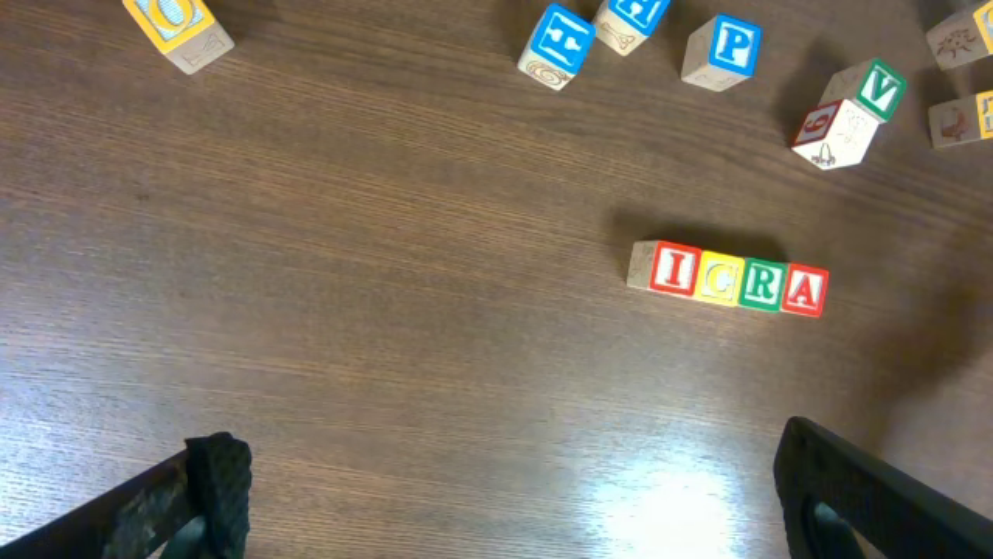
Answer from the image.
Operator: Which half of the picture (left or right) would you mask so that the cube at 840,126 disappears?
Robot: right
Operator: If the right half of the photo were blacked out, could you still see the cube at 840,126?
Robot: no
